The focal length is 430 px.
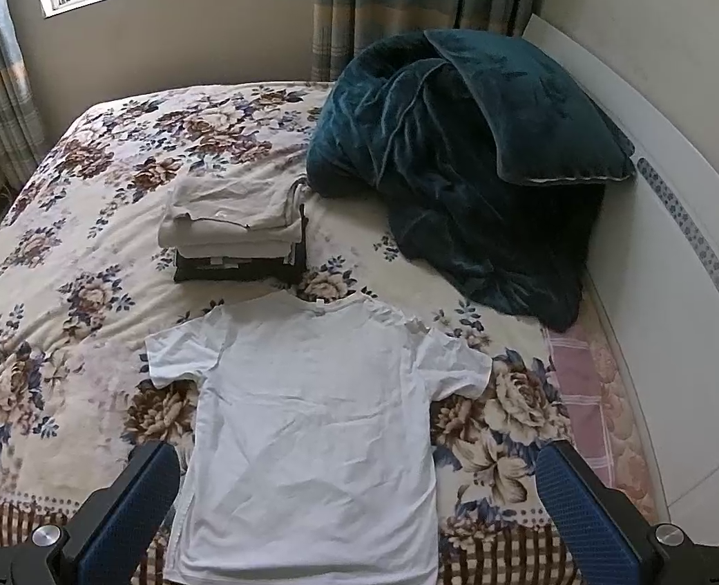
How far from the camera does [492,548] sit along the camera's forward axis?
0.52 metres

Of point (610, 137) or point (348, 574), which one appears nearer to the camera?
point (348, 574)

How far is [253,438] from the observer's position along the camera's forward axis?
605 mm

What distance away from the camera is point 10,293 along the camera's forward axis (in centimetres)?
75.7

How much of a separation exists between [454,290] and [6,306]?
1.00 meters

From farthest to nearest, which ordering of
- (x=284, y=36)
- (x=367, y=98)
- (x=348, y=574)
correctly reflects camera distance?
1. (x=284, y=36)
2. (x=367, y=98)
3. (x=348, y=574)

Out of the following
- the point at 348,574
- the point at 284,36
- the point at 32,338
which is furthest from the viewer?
the point at 284,36

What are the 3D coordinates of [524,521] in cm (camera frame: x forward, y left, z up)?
(55.1, -25.2, -34.4)

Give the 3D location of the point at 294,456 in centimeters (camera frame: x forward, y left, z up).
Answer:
(59.0, 9.6, -23.8)

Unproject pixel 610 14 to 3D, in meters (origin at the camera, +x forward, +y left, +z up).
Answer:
(0.805, -0.645, 0.742)

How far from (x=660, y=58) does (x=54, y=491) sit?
1425 millimetres

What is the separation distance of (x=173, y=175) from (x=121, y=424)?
0.69m

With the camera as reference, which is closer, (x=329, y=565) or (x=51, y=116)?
(x=329, y=565)

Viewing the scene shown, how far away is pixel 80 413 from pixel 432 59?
1070 mm

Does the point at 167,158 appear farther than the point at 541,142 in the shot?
Yes

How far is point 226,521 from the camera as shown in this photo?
0.52 metres

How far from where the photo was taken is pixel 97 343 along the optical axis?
2.281ft

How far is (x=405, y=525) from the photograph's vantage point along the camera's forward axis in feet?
1.73

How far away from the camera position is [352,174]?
978mm

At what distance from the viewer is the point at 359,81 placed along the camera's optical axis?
102.4 centimetres

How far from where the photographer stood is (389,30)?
51.52 inches

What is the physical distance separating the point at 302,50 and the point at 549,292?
130.7cm

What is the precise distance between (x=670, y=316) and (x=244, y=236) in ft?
2.65
